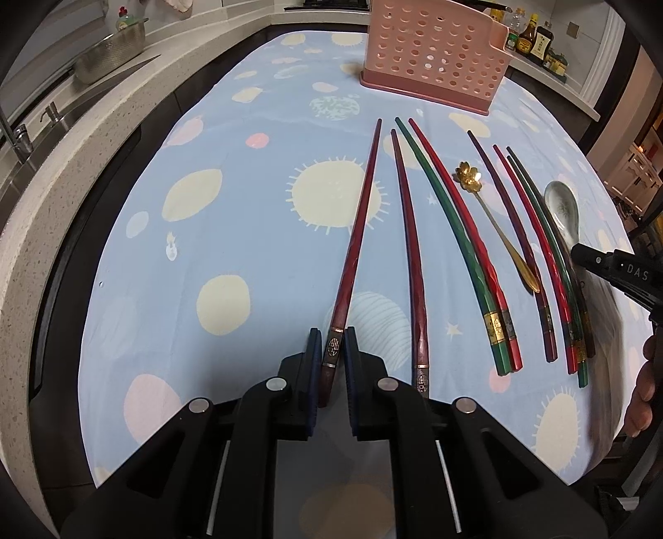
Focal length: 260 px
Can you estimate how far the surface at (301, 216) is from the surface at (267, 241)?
1.0 inches
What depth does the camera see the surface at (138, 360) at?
4.4 inches
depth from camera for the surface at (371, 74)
9.7 inches
